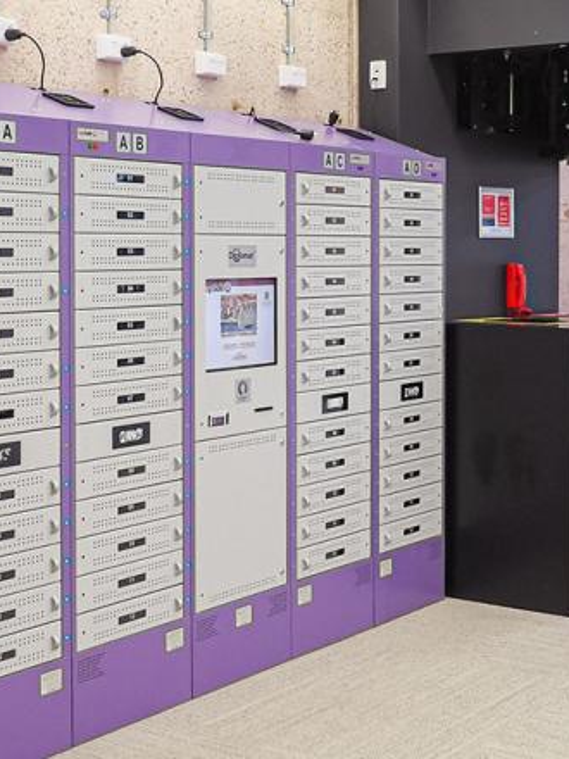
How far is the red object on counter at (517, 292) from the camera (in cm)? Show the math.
Endpoints: (511, 261), (520, 317)
Physical span ≈ 24.0 cm
Apparent span = √((520 − 511)² + (317 − 261)²) = 57 px
Focal length ≈ 1450 px
Distance from the camera = focal length × physical span ÷ apparent span = 1450 × 24.0 ÷ 57 = 610.5 cm
